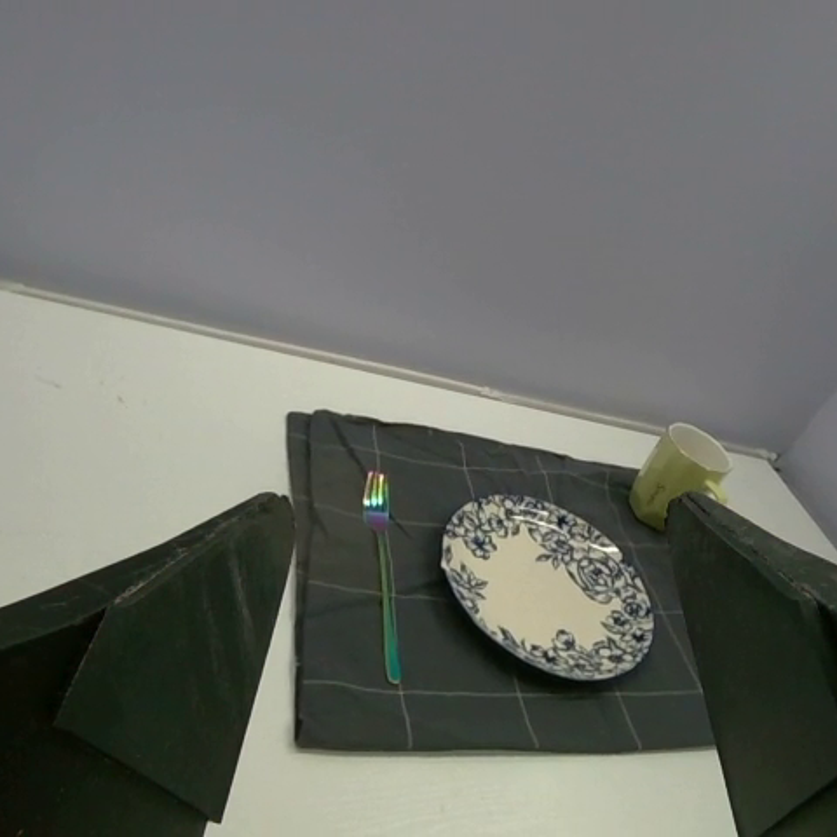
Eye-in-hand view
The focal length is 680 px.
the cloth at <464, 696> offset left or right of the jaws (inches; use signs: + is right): -1.0
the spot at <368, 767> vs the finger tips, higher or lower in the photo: lower
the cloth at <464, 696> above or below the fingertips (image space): below
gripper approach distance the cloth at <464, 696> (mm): 84
